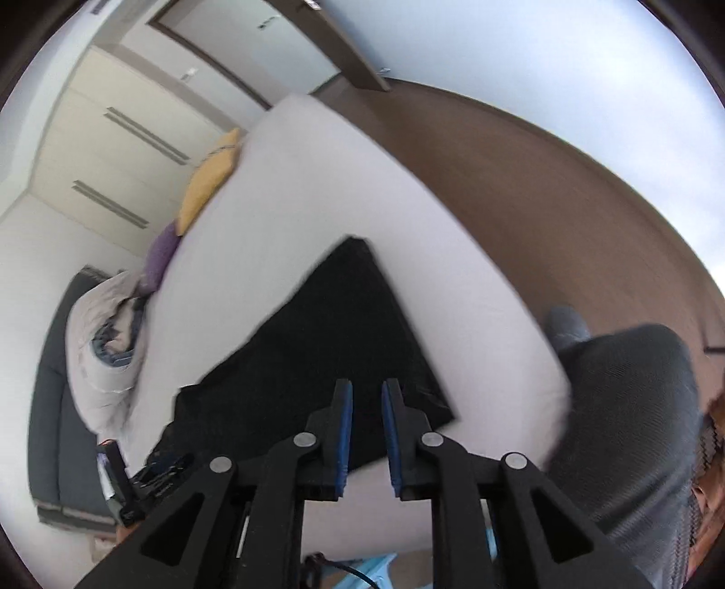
How far away from the viewer does the spot at pixel <462, 154> sit, in centimetres? No need to be exact.

114

i need the depth for the spot at pixel <418, 449>
Use centimetres. No need to be exact.

7

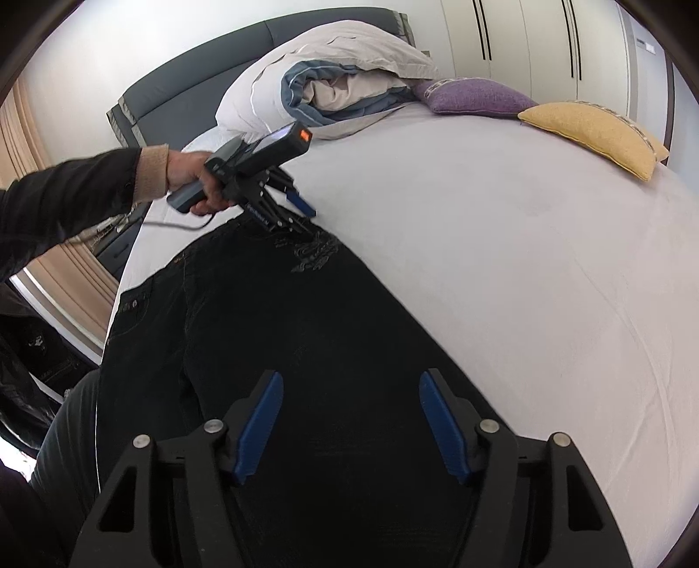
How far away from the viewer does the spot at pixel <248, 313> sit, in centimetres? No need to be exact.

27

i need the depth for the spot at pixel <426, 186>
Use centimetres. No need to be exact.

40

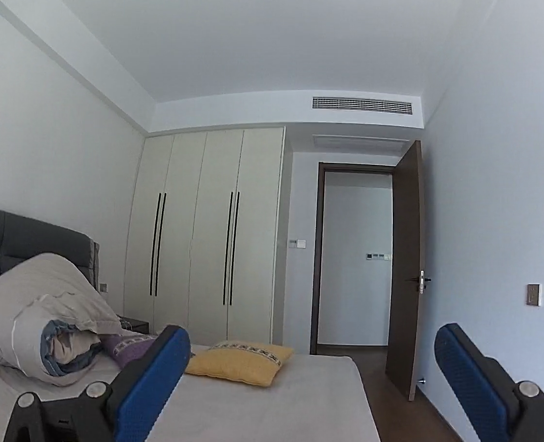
How far away from the viewer does the spot at pixel <257, 366> sit, in centimetres? No need to be exact.

114

i need the depth for the spot at pixel <235, 314>
Use centimetres. No need to be exact.

291

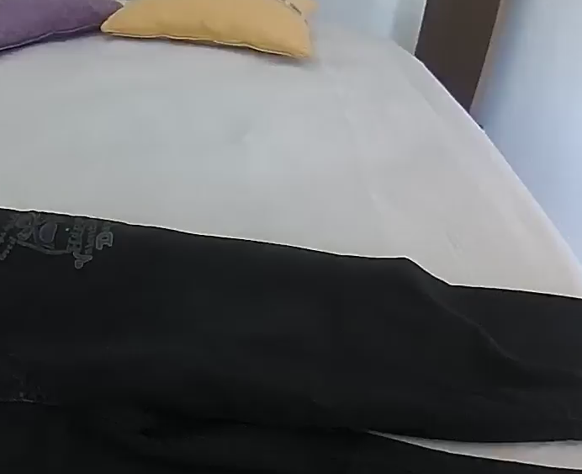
How far away from the viewer does the spot at pixel <295, 375> sit, in centimetres? No need to be exact.

38

i need the depth for the spot at pixel <420, 367>
Use centimetres. No need to be exact.

41

